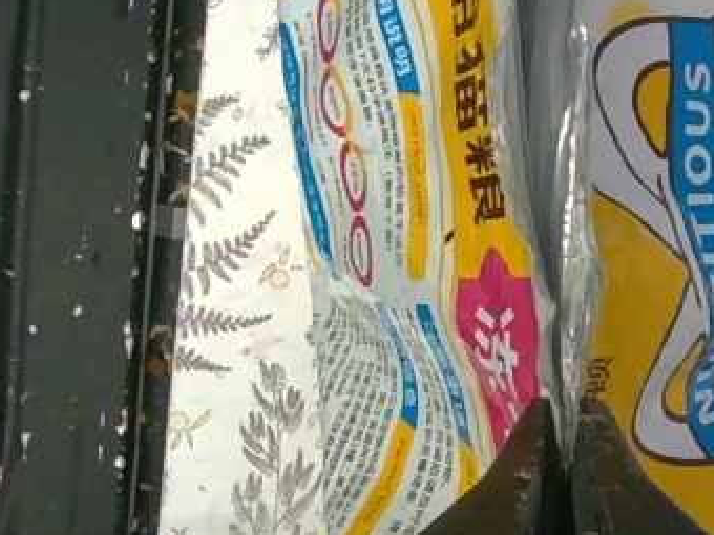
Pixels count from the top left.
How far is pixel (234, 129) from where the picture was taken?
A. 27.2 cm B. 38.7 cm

B. 38.7 cm

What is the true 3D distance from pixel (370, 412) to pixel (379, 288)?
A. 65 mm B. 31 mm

B. 31 mm

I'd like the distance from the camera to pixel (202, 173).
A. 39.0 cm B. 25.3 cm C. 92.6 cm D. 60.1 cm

A. 39.0 cm

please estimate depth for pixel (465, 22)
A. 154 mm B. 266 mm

A. 154 mm

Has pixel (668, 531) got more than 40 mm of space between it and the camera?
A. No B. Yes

B. Yes

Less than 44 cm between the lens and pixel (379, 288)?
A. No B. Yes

B. Yes

